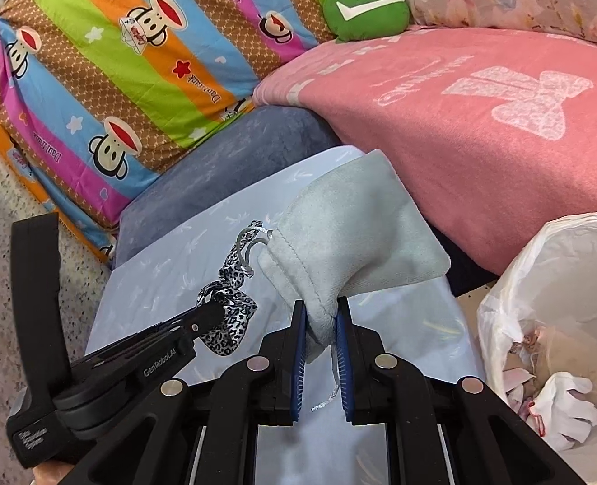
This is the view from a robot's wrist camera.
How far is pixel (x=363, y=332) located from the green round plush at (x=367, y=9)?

approximately 1.184 meters

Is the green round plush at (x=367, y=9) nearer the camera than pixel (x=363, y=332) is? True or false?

false

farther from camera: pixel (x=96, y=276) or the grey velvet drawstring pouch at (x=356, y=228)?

pixel (x=96, y=276)

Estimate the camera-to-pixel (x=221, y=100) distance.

approximately 0.897 meters

